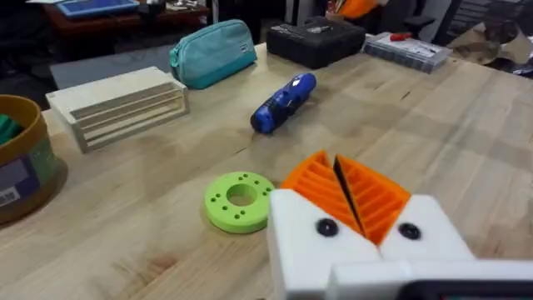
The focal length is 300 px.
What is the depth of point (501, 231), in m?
0.371
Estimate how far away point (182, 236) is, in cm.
33.9
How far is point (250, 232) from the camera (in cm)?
34.7
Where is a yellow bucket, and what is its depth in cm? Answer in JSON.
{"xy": [21, 167], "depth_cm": 31.6}
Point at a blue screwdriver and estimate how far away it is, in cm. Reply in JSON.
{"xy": [283, 103], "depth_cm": 51.7}
